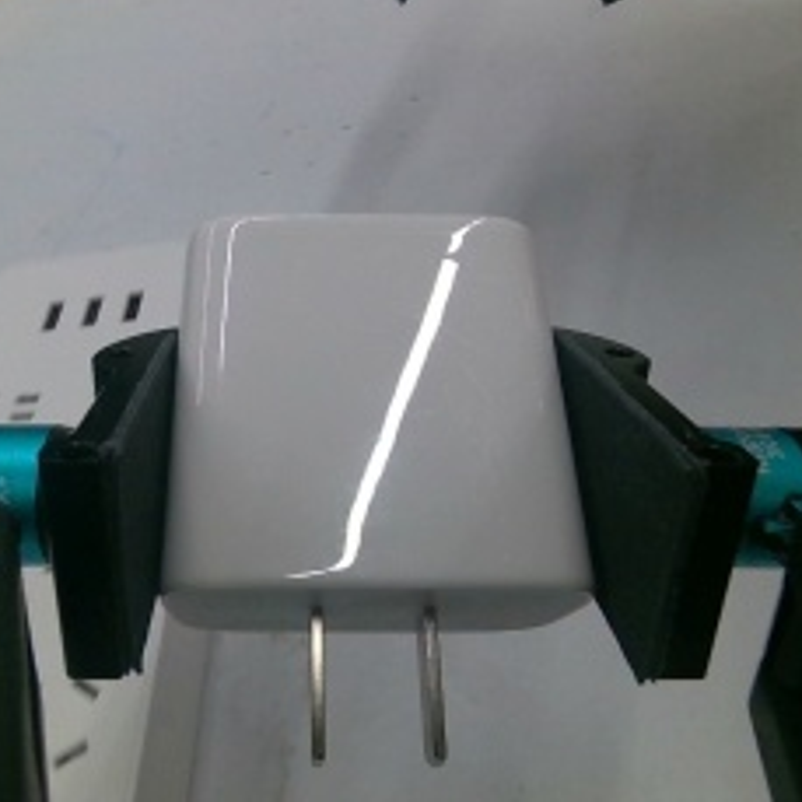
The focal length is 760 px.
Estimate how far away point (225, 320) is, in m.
0.10
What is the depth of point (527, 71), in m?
0.33
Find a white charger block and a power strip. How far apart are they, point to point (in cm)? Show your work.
White charger block: pixel (372, 488), depth ≈ 8.9 cm
Power strip: pixel (68, 302), depth ≈ 25.1 cm
Offset in the image plane ≈ 9.2 cm
Depth offset = 25.1 - 8.9 = 16.2 cm
Total distance = √(offset in the image plane² + depth offset²) = √(9.2² + 16.2²) = 18.6 cm
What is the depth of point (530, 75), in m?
0.33
